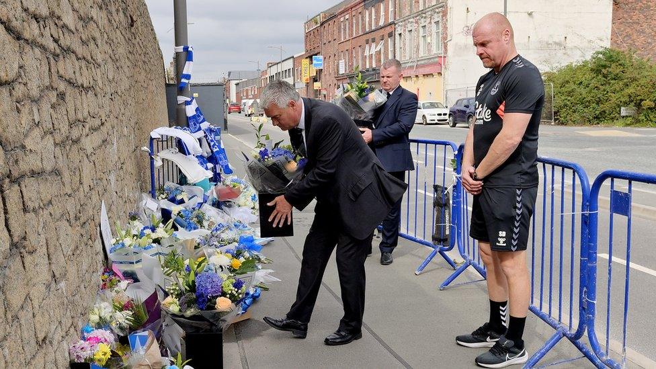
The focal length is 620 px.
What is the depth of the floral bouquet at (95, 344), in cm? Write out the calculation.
Opposite edges: (69, 349), (130, 350)
Real span ≈ 31.8 cm
Span in the image = √((130 - 69)² + (350 - 349)²) = 61 px
Distance = focal length × real span / span in the image = 620 × 31.8 / 61 = 323.2 cm
